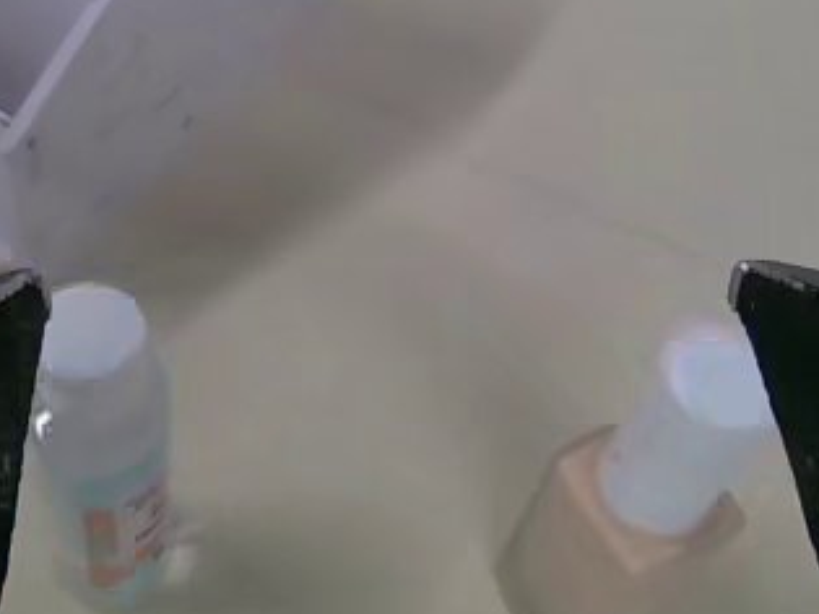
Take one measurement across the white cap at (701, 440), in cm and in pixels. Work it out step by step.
True size ≈ 2.1 cm
Endpoints: (642, 407), (742, 464)
Apparent size = √((742 − 642)² + (464 − 407)²) = 115 px
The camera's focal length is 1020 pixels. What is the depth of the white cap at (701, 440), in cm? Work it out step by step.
Depth = focal length × true size / apparent size = 1020 × 2.1 / 115 = 18.6 cm
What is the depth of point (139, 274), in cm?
32.7
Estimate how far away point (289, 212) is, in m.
0.353
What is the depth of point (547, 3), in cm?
45.2
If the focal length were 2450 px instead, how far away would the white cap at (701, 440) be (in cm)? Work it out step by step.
Depth = focal length × true size / apparent size = 2450 × 2.1 / 115 = 44.7 cm
